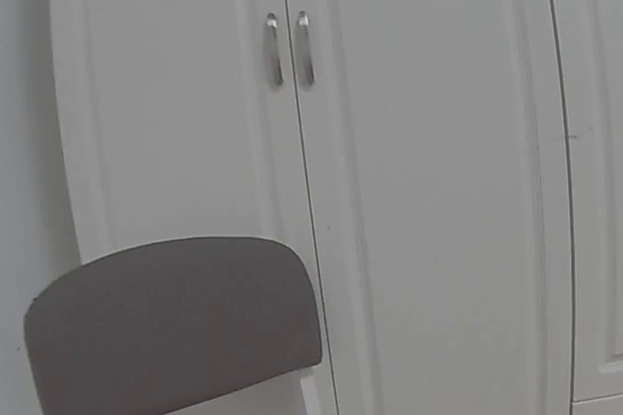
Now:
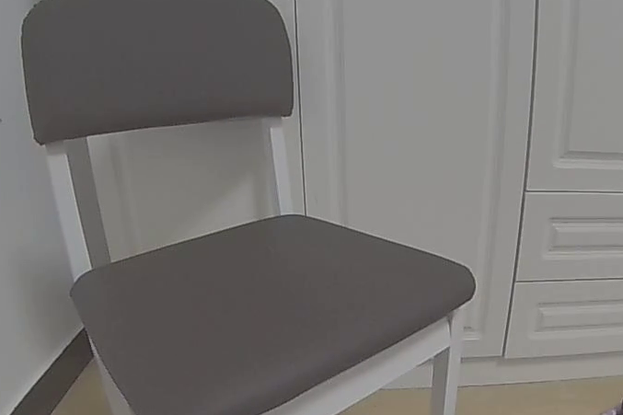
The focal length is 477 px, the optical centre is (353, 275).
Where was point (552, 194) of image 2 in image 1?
[601, 400]
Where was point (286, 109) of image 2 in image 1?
[315, 359]
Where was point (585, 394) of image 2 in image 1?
out of view
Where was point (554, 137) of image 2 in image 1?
[599, 344]
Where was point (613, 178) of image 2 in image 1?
out of view
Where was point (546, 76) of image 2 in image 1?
[586, 284]
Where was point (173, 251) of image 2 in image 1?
out of view
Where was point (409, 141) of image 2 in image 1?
[447, 370]
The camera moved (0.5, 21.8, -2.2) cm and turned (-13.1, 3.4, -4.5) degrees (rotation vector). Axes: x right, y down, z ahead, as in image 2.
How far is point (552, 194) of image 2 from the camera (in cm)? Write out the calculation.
Match in image 1: (601, 400)
Lens distortion: too large to triangulate
Depth: about 83.9 cm
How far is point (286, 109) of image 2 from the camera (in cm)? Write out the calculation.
Match in image 1: (315, 359)
Lens distortion: too large to triangulate
Depth: about 72.3 cm
